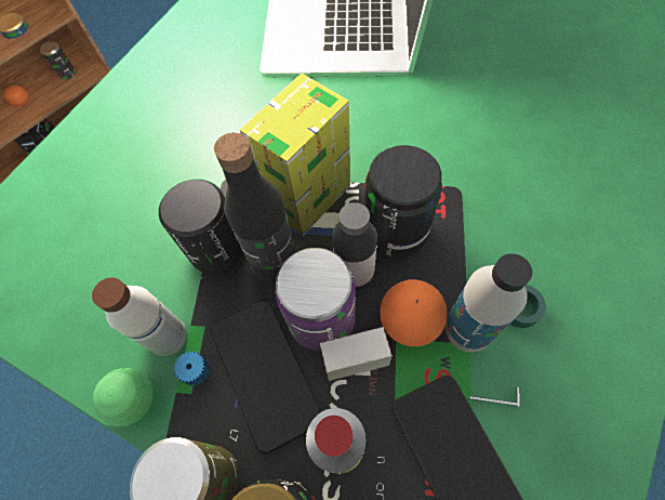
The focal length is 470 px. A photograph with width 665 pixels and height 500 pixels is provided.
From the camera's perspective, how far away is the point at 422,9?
2.085 ft

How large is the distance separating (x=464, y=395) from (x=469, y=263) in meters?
0.164

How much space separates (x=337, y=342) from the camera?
50.0cm

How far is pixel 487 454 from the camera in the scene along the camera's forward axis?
1.589 feet

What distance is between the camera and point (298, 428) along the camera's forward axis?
0.503 m

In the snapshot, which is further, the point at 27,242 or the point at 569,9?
the point at 569,9

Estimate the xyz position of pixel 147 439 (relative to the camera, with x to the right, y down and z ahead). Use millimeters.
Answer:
(-203, 208, 515)

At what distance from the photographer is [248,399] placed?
0.518m

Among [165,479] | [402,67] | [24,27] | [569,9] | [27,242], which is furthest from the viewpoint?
[24,27]

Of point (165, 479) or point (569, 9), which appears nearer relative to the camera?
point (165, 479)

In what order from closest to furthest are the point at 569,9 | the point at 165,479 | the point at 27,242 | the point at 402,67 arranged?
the point at 165,479 < the point at 27,242 < the point at 402,67 < the point at 569,9

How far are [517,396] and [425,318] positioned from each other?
13.8 centimetres

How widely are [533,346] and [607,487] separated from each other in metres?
0.151

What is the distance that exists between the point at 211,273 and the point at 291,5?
1.632 feet

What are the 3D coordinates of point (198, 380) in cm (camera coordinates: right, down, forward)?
(-15.0, 14.5, 52.3)

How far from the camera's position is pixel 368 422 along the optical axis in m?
0.510

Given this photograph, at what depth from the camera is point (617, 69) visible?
2.353ft

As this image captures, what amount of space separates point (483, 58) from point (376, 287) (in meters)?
0.426

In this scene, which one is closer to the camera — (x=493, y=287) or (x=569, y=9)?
(x=493, y=287)

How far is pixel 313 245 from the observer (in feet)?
1.992

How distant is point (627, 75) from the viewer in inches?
28.02

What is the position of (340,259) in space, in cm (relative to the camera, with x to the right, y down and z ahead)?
(0.7, 0.9, 46.5)

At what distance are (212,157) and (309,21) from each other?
0.299 m
